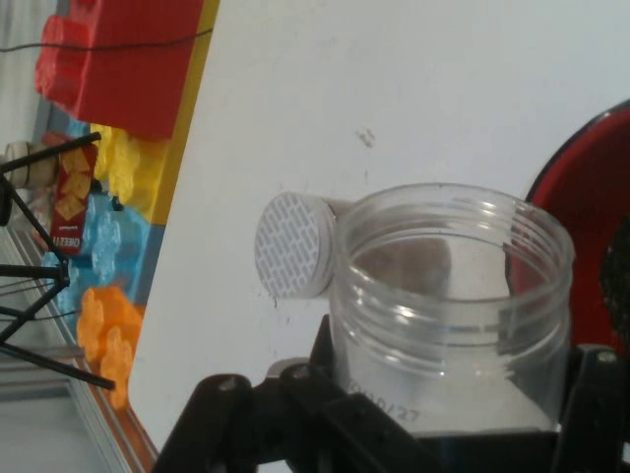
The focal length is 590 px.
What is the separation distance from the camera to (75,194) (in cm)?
107.9

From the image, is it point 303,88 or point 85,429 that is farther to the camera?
point 85,429

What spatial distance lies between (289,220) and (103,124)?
2.049ft

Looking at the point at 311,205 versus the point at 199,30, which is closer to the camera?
the point at 311,205

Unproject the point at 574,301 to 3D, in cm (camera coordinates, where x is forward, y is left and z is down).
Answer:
(30.3, -12.9, 3.3)

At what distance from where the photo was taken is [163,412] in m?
0.696

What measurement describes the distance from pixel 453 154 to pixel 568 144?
121 millimetres

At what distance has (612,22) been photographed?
33.1cm

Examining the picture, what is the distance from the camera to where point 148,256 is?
0.991 metres

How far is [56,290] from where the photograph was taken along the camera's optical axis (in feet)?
3.401

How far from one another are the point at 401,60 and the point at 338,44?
3.11 inches

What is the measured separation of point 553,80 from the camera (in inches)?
14.00

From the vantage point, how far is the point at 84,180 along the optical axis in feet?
3.556

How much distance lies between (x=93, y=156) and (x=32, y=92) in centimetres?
30.5

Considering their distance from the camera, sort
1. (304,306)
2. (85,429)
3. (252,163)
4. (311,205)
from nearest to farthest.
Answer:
(311,205), (304,306), (252,163), (85,429)

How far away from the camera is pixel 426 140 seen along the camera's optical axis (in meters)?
0.425

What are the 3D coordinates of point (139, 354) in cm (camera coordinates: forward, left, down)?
(75.7, 22.7, 15.1)
